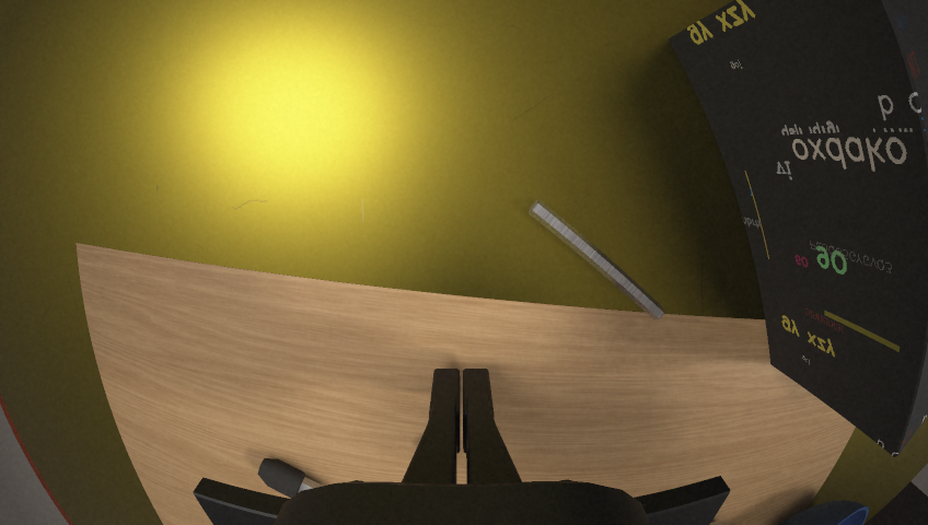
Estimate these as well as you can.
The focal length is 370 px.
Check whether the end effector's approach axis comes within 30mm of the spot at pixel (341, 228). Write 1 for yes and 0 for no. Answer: 0
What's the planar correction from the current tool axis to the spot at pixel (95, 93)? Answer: Left 170mm, up 122mm.
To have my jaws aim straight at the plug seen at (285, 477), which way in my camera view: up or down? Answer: Down.
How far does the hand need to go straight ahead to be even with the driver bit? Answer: 6mm.
